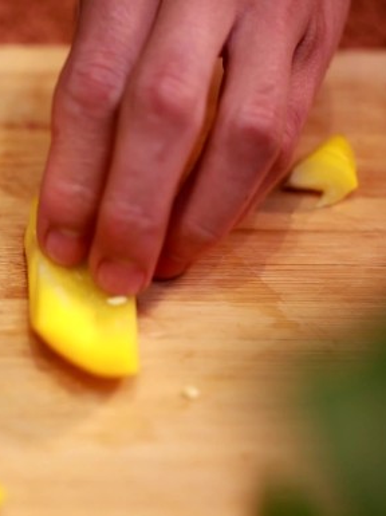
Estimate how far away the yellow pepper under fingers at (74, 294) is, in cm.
44.5
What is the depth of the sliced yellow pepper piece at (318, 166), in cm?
48.8
